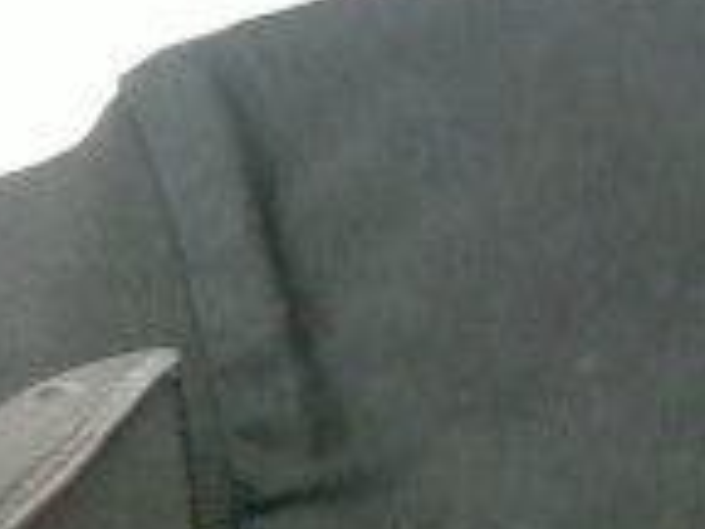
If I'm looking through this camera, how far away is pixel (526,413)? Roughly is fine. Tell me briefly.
Pixel (526,413) lies at roughly 11 cm from the camera.
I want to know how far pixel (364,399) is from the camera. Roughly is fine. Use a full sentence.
The distance from the camera to pixel (364,399) comes out to 11 cm.
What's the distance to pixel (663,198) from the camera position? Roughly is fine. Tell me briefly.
The scene depth at pixel (663,198) is 12 cm.
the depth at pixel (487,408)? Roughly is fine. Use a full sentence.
From where the picture was taken, pixel (487,408) is about 11 cm away.
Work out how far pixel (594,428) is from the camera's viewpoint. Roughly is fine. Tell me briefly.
The range from the camera to pixel (594,428) is 10 cm.
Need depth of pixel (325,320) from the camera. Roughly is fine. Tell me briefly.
Pixel (325,320) sits 12 cm from the camera.
